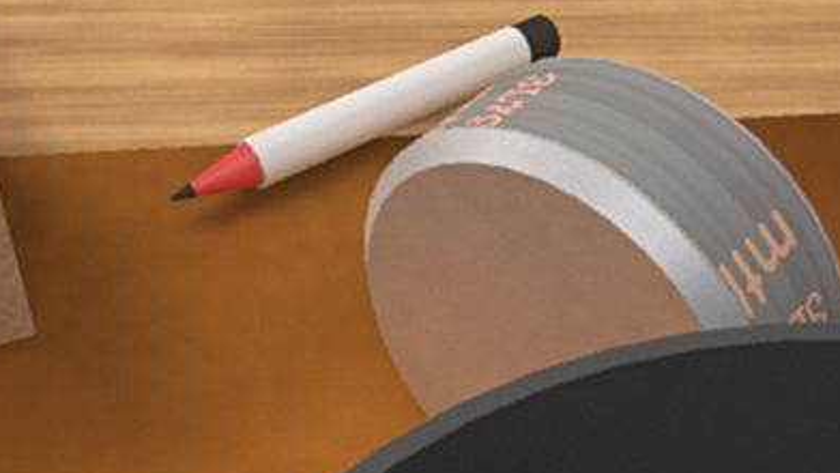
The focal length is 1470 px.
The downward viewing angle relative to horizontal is 39°.
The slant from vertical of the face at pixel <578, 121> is 87°.
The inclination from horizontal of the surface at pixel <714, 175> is 26°.
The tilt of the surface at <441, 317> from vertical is 0°.
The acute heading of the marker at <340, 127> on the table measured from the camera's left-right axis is 37°.
